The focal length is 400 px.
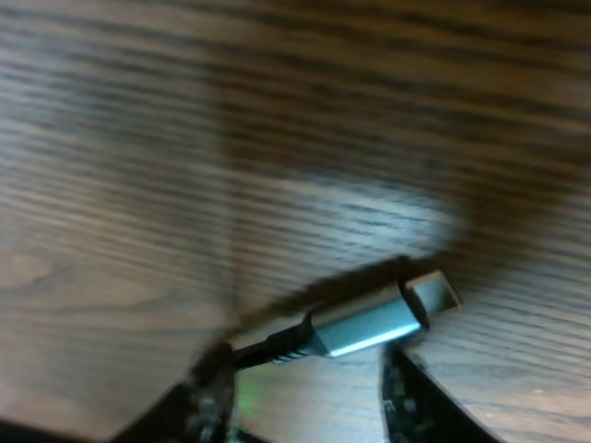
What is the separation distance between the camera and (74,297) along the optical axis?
113 mm

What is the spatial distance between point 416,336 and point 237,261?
4.2cm

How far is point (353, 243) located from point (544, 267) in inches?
1.25

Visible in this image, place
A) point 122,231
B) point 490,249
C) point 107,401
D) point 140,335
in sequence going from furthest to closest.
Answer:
1. point 107,401
2. point 140,335
3. point 122,231
4. point 490,249

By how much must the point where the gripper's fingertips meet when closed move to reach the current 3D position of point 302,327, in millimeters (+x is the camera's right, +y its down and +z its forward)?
(-2, -11, -10)

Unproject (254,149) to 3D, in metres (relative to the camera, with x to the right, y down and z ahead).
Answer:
(-0.006, -0.011, 0.062)

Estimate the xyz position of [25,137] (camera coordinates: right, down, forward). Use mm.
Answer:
(-48, -15, 73)

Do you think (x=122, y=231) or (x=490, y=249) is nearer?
(x=490, y=249)

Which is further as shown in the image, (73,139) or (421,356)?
(421,356)

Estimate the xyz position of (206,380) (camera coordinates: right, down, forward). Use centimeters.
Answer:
(-1.6, 2.9, 7.2)

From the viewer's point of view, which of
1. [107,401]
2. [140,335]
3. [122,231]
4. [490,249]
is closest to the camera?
[490,249]

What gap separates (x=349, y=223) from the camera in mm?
68

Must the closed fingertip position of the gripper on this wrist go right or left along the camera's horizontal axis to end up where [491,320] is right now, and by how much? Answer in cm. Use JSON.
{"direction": "right", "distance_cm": 3.5}

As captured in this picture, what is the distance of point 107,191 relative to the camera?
0.255 ft

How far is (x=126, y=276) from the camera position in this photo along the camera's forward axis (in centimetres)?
9.8

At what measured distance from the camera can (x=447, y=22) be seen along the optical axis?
43 millimetres

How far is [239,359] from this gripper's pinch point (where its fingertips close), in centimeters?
1.7

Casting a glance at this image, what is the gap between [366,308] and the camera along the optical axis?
74 mm

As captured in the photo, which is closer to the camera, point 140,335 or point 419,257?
point 419,257

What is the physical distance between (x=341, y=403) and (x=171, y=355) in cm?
5.4

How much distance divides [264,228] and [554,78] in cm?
5.0

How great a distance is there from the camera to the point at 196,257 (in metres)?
0.09

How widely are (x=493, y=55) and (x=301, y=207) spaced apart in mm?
36

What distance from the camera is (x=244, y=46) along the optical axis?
0.167ft

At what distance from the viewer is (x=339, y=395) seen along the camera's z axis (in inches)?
4.59

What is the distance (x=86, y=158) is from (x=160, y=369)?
89 mm

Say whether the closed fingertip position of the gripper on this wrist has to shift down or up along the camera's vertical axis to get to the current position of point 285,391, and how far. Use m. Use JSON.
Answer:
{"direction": "down", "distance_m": 0.019}
